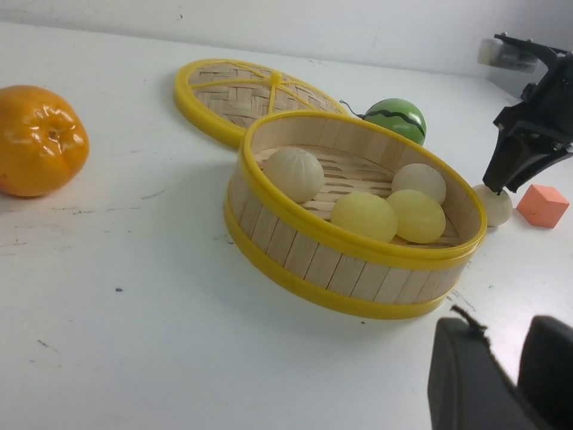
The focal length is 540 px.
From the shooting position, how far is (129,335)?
0.33m

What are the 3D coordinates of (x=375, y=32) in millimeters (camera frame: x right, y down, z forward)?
(151, -308, 916)

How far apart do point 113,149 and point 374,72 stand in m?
0.57

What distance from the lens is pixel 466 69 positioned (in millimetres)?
1059

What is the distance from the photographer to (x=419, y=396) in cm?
36.3

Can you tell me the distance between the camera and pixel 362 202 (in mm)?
431

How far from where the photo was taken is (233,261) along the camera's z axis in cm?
41.8

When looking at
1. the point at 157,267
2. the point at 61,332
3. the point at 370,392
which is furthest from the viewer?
the point at 157,267

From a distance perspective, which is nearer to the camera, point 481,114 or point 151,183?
point 151,183

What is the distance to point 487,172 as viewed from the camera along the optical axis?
0.56 meters

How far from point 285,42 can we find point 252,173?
1.642 ft

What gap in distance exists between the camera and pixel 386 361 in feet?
1.25

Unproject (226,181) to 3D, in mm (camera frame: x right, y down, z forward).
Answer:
(-57, -31, 510)

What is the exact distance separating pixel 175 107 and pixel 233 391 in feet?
1.22

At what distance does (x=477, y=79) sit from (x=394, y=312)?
833mm

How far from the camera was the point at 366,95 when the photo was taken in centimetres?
82.3

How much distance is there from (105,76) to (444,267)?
0.43 meters

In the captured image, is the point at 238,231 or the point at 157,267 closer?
the point at 157,267

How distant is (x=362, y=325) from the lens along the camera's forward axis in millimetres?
402

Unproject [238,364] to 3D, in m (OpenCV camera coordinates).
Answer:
(-0.030, 0.094, 0.339)

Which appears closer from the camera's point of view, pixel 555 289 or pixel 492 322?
pixel 492 322

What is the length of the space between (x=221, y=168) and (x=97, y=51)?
0.869 ft

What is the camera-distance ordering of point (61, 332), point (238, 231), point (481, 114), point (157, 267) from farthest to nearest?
point (481, 114) → point (238, 231) → point (157, 267) → point (61, 332)
